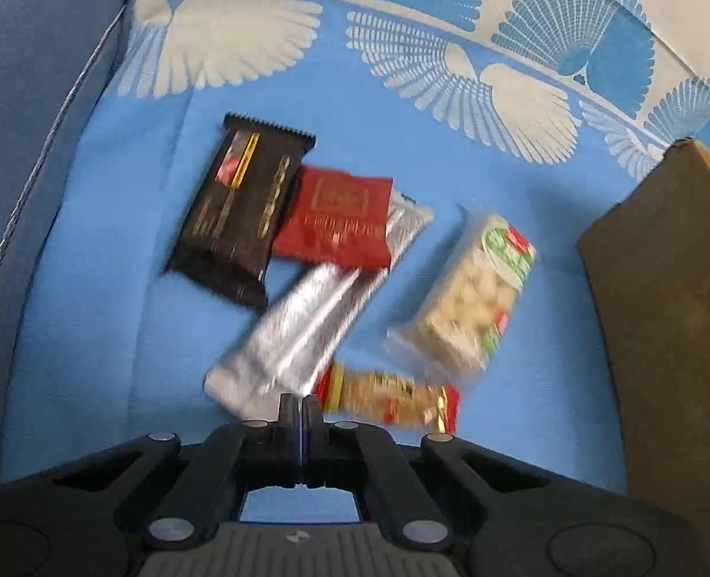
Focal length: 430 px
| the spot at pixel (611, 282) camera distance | 27.3 centimeters |
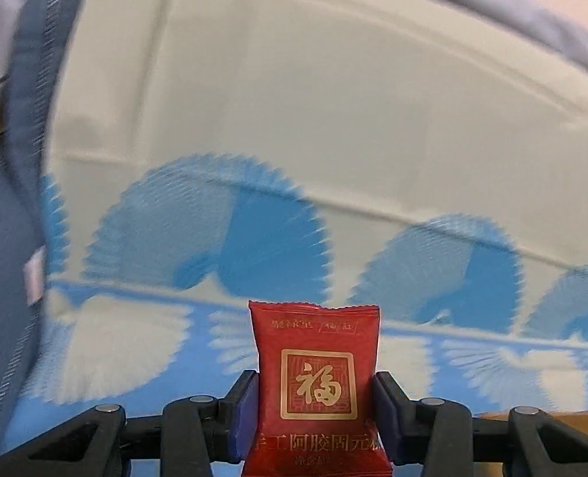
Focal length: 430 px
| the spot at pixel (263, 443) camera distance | 13.1 centimeters |
